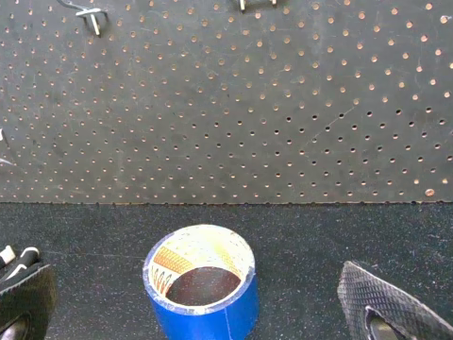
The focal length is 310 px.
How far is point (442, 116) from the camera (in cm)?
28.5
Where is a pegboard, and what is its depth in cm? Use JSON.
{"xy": [296, 102], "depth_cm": 31.1}
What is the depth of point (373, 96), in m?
0.291
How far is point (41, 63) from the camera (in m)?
0.361
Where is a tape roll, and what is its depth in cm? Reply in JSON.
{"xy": [200, 263], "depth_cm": 30.1}
